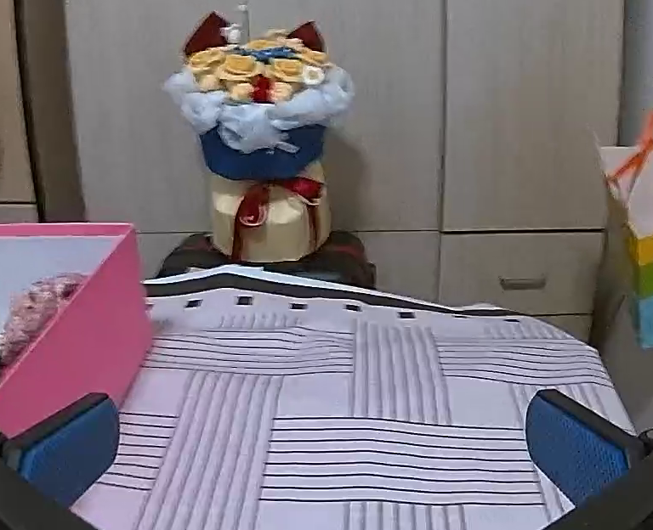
### Depth estimate for the striped bed at (355, 414), please.
454 mm

### Depth estimate for the pink box at (92, 329), please.
408 mm

### Depth estimate for the spot at (200, 522), please.
361 mm

### Depth estimate for the spot at (147, 19), please.
1080 mm

### Depth estimate for the spot at (322, 120), please.
914 mm

